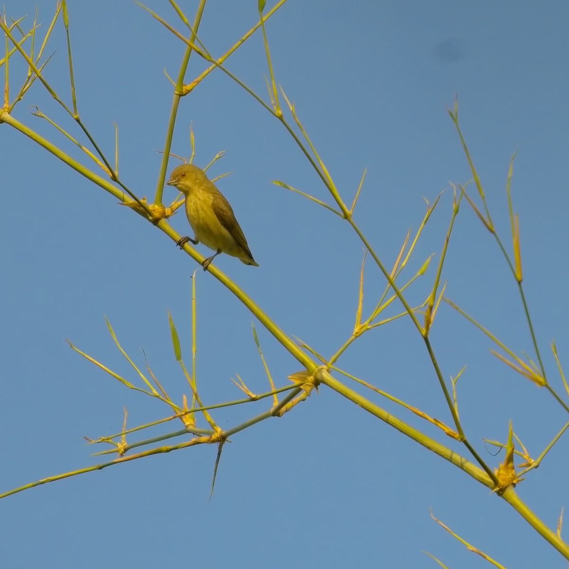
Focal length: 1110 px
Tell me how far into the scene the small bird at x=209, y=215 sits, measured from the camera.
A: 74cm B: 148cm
A
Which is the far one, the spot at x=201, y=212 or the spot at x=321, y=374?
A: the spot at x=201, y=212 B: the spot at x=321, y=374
A
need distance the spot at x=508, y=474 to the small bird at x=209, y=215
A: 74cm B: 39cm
B
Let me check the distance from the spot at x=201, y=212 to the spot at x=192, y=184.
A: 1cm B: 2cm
B
